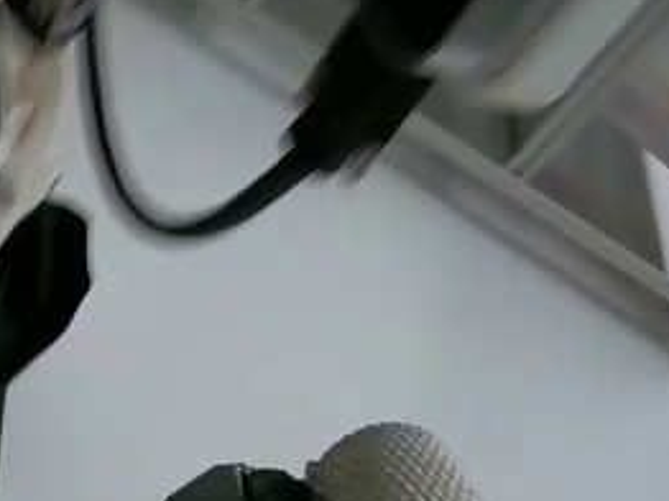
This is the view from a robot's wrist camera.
How far off is the point at x=514, y=70 from whoever took this picture?

Approx. 5.5in.

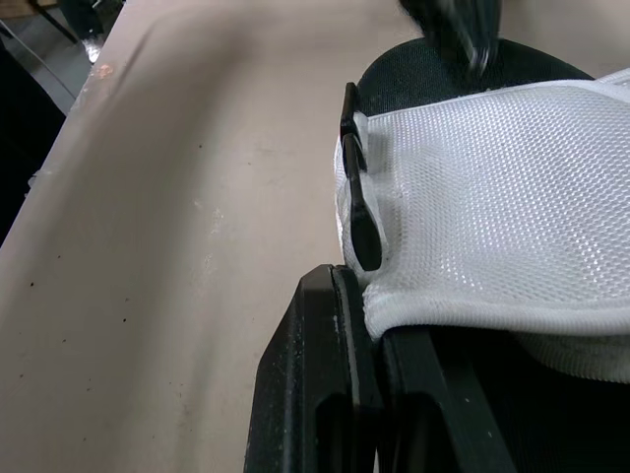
How far off is the point at x=211, y=418 from whoever took this picture?

Approx. 4.5in.

